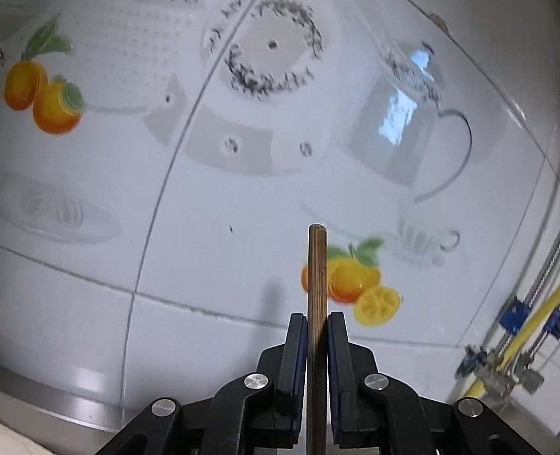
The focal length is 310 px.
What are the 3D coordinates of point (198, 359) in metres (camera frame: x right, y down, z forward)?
(-0.062, 0.094, 0.204)

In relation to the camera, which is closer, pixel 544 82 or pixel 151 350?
pixel 151 350

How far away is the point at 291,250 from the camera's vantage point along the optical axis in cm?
19.8

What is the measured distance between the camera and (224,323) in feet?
0.658

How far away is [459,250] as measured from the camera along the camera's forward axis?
0.808ft

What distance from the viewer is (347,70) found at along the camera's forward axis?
6.66 inches

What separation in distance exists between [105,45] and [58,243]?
0.117m

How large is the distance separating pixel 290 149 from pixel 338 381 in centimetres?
13.3

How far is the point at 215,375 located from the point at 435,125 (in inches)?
9.94

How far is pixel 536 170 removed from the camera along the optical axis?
0.828ft

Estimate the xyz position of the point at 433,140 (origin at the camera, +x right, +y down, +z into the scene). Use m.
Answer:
(0.113, -0.066, 0.202)

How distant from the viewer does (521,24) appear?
188mm

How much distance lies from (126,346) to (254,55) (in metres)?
0.202

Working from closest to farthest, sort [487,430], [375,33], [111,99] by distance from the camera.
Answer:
[487,430]
[111,99]
[375,33]

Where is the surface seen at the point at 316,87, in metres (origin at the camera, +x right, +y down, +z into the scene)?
(0.020, -0.083, 0.168)

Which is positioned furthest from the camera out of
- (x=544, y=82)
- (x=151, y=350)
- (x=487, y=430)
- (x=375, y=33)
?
(x=544, y=82)

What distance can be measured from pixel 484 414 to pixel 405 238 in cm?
17.8

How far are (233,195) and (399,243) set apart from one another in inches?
5.13

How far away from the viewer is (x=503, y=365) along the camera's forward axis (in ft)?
1.061

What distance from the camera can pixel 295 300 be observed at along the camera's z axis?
21.0 cm

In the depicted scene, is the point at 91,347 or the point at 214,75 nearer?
the point at 214,75

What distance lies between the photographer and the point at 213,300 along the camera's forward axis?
0.633 feet

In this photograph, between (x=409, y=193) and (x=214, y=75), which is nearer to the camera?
(x=214, y=75)
